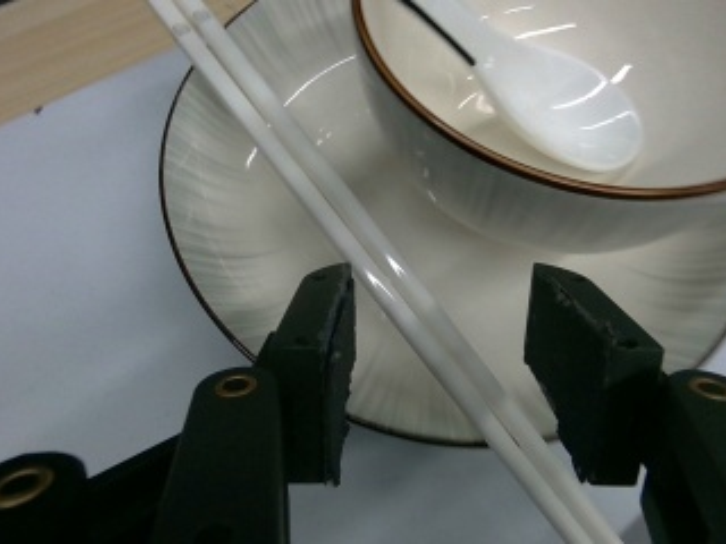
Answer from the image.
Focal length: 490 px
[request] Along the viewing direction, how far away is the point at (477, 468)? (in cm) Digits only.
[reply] 14.3
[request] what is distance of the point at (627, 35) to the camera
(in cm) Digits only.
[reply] 15.0
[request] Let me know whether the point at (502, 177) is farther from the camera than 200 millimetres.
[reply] no
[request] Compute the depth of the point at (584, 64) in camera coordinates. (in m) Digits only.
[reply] 0.155
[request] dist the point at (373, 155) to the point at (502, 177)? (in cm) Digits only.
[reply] 8.6
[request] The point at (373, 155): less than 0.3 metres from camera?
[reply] yes
